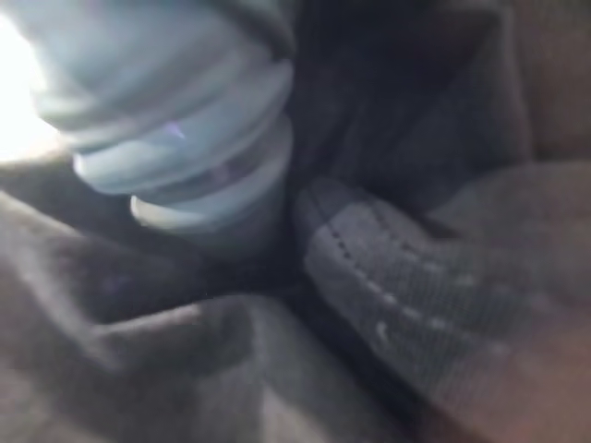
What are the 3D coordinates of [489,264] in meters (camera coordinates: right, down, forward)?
(0.036, 0.005, 0.050)

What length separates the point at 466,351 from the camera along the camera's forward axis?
0.047 meters

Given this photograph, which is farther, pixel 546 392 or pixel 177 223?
pixel 177 223

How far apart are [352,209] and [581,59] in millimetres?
61

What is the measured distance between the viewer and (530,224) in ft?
0.185

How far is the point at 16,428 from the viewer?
0.079 m

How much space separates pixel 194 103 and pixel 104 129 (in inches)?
0.64

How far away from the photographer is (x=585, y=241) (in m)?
0.048

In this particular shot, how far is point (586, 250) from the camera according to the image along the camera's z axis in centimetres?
4.8

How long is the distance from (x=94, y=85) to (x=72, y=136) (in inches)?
0.51

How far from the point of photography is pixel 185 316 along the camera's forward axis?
2.40 inches

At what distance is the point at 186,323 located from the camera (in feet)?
0.199

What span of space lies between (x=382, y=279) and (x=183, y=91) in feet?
0.160

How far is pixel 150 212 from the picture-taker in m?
0.060

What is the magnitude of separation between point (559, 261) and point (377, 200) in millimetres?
32

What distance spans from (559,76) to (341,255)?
0.064 meters

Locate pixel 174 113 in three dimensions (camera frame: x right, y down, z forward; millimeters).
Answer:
(-18, -21, 50)

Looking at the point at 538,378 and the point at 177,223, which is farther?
the point at 177,223

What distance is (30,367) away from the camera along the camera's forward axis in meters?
0.052

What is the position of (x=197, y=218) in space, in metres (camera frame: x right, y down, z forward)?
(-0.017, -0.004, 0.060)
